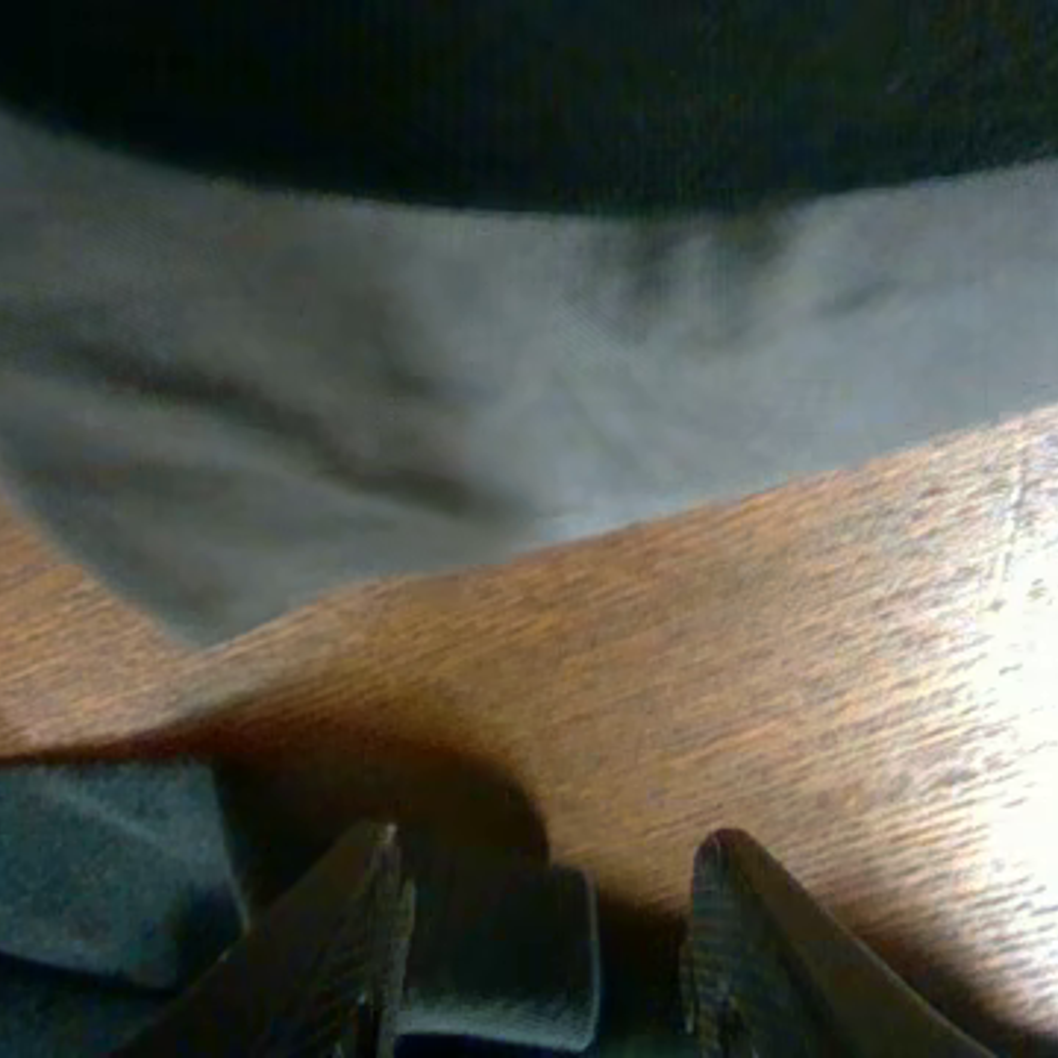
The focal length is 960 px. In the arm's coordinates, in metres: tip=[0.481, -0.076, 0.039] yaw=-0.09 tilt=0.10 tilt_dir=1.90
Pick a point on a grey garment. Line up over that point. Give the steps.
Grey garment: at (289, 392)
Where the gripper would land: (558, 667)
Error right in the image ~ -0.022 m
Error up in the image ~ 0.048 m
Image right, in the arm's axes = (cos(yaw), sin(yaw)) = (cos(-0.09), sin(-0.09)) = (0.996, -0.090)
Image up, in the arm's axes = (-sin(yaw), cos(yaw)) = (0.090, 0.996)
Move = error right * image right + error up * image up = -0.022 * (0.996, -0.090) + 0.048 * (0.090, 0.996) = (-0.018, 0.050) m
New position = tip + move = (0.481, -0.076) + (-0.018, 0.050) = (0.463, -0.026) m
Distance to move = sqrt((-0.018)**2 + 0.050**2) = 0.053 m
Already lined up (within 0.02 m)? 0.053 >= 0.02, so no
